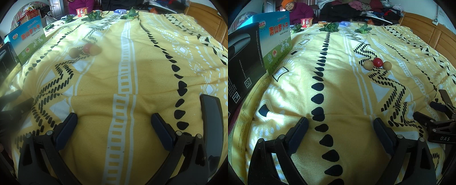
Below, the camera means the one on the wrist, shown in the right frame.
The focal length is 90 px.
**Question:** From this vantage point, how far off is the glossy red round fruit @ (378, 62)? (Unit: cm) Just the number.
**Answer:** 20

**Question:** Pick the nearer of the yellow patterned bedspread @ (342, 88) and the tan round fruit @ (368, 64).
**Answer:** yellow patterned bedspread

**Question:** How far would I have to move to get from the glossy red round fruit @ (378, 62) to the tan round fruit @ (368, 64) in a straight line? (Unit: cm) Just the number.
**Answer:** 4

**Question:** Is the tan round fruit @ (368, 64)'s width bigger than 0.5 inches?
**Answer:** Yes.

